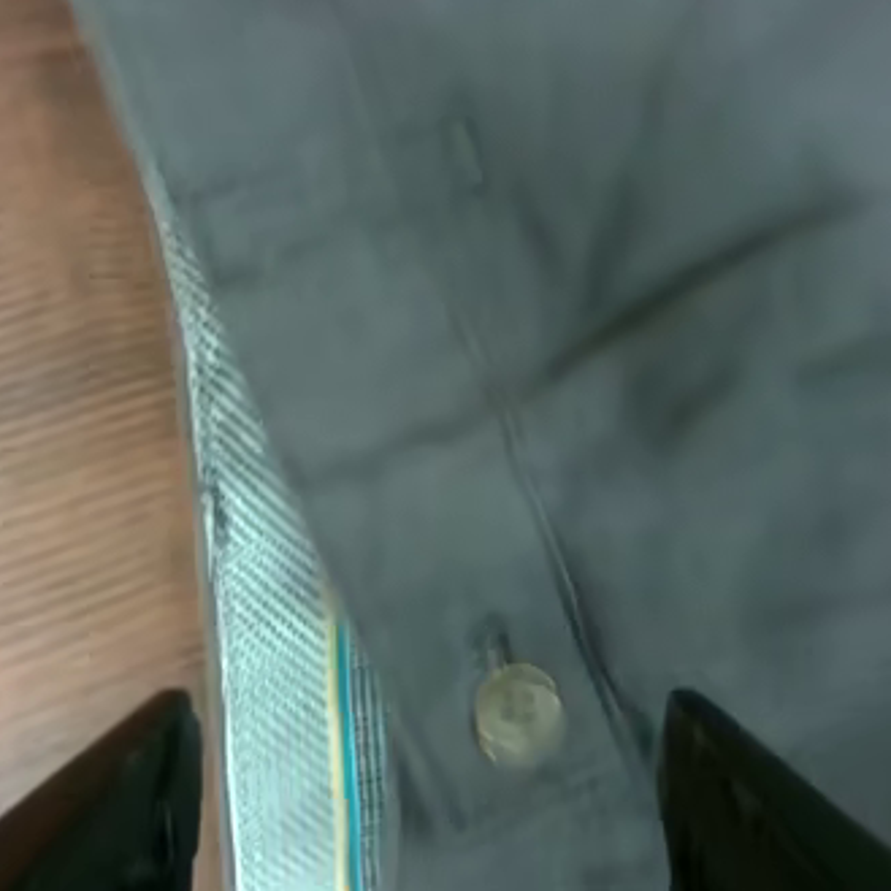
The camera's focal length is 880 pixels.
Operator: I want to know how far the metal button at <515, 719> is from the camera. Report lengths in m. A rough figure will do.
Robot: Approximately 0.16 m.
